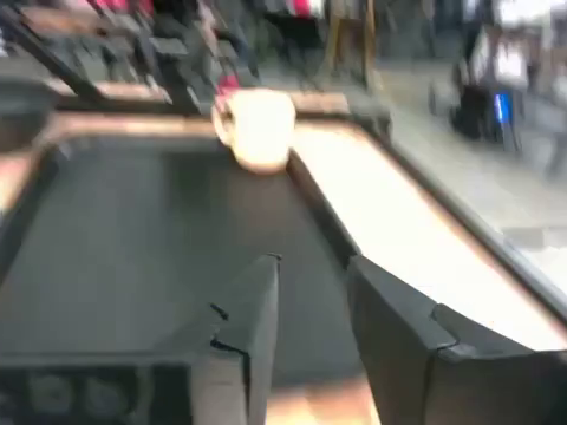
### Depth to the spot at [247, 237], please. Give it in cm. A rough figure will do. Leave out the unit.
43

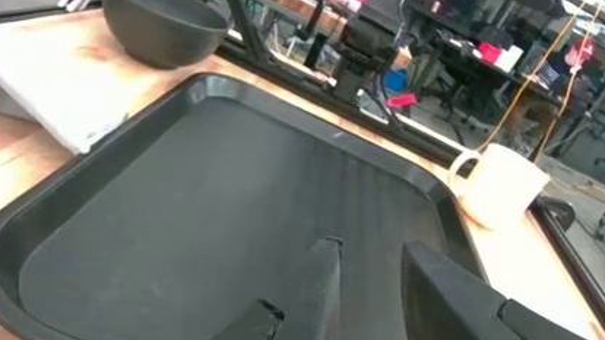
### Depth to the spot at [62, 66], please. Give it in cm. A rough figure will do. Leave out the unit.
49

